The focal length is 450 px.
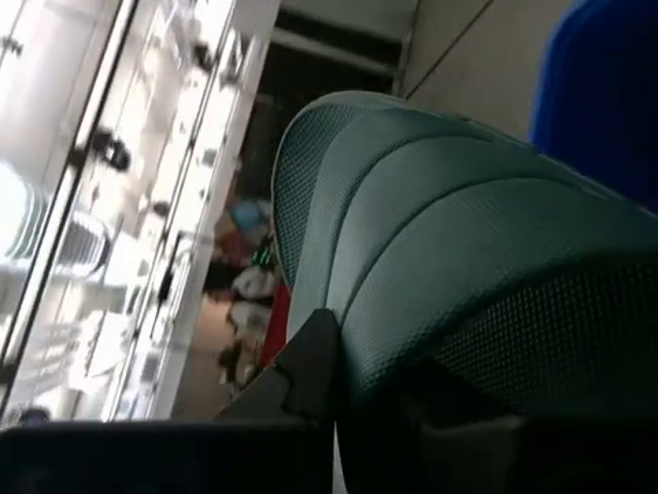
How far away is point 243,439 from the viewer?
34 millimetres

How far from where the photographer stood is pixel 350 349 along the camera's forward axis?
0.086 m

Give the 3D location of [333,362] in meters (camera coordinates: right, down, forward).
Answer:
(0.001, 0.020, 0.077)

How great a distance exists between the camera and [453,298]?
2.97 inches

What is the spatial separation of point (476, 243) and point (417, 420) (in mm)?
35

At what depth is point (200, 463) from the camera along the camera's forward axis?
0.113 ft

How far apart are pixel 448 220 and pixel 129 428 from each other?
0.068m

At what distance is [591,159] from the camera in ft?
1.296

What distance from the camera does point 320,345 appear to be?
83mm

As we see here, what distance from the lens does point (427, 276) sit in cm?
8.2

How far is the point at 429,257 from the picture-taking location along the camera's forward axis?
8.4 centimetres

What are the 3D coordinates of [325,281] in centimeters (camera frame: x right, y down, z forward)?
(-0.1, 0.9, 11.8)

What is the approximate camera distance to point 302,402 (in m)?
0.062

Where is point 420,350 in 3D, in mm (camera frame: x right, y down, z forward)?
(15, 17, 74)

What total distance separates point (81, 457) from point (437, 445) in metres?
0.038
